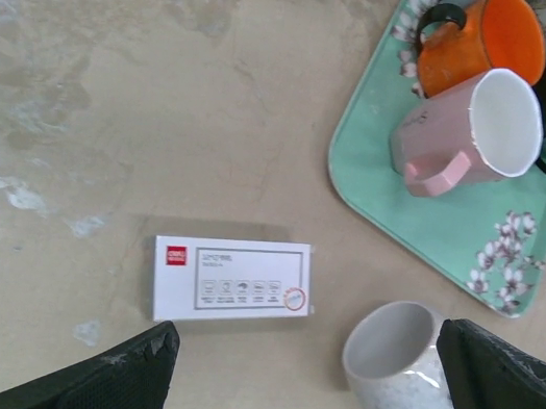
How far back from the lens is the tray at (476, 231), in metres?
I'd say 0.48m.
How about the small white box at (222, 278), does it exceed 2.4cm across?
Yep.
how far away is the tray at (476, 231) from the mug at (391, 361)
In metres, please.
0.23m
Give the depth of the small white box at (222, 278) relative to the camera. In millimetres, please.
I'd estimate 303mm.
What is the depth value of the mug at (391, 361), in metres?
Somewhere near 0.31m.
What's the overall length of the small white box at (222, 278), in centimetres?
Maybe 11cm.
